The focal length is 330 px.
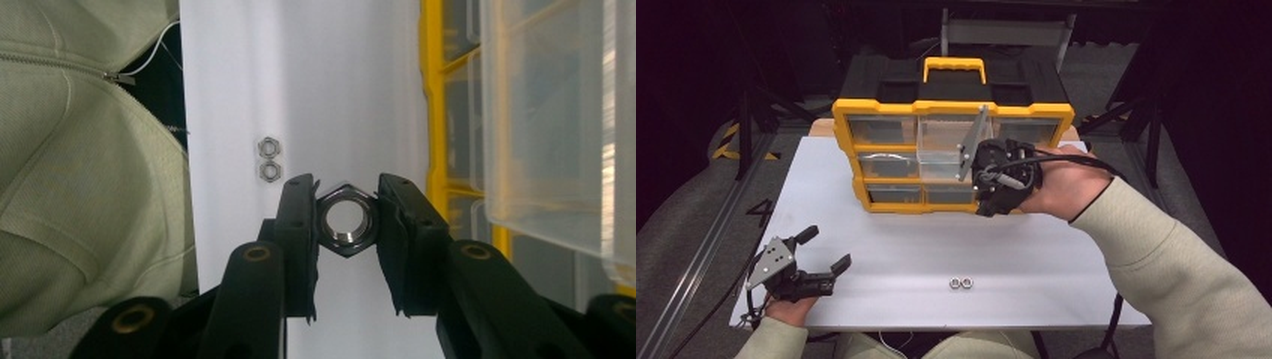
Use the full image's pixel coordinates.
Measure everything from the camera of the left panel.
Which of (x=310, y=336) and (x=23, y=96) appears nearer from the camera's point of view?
(x=23, y=96)

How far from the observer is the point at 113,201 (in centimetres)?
31.8

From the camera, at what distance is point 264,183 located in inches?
13.41

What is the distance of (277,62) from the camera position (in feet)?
1.10

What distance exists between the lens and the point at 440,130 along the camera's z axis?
1.105 ft

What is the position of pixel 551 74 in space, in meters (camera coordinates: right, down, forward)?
(0.149, -0.067, 0.206)

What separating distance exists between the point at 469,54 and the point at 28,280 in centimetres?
41.9

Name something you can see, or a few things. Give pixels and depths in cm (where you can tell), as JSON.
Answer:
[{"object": "steel hex nut", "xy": [345, 224]}, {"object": "held nut", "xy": [346, 245], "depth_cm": 10.6}]

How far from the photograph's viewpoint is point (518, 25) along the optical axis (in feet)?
0.74

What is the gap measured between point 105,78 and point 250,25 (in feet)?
0.48

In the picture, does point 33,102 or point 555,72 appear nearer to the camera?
point 555,72

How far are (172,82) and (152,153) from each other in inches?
3.22

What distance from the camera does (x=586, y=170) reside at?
0.19 metres

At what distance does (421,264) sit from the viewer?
3.00 inches

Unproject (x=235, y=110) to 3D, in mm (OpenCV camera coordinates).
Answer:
(-83, -71, 333)

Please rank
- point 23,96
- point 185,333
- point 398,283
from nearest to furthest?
point 185,333 < point 398,283 < point 23,96

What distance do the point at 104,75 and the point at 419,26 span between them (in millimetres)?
319

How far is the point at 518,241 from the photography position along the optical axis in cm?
23.7
